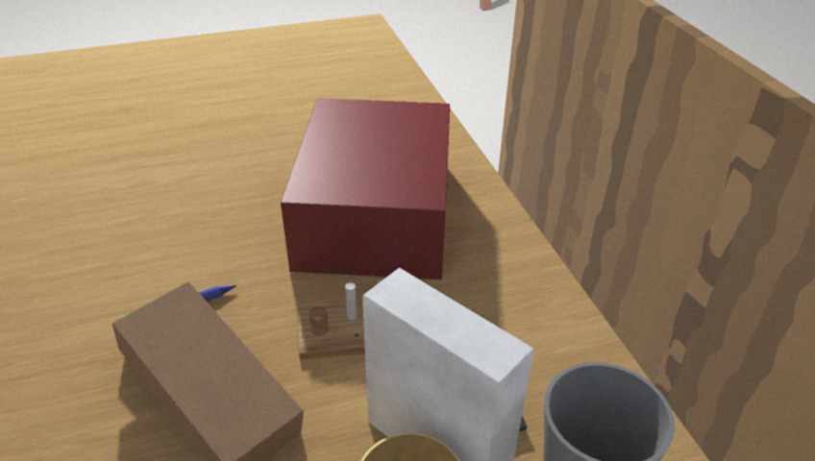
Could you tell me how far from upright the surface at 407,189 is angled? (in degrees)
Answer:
90
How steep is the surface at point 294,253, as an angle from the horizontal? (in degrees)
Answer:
90
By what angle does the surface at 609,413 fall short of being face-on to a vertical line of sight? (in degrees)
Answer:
83
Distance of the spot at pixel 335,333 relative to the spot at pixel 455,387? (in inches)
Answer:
7.9
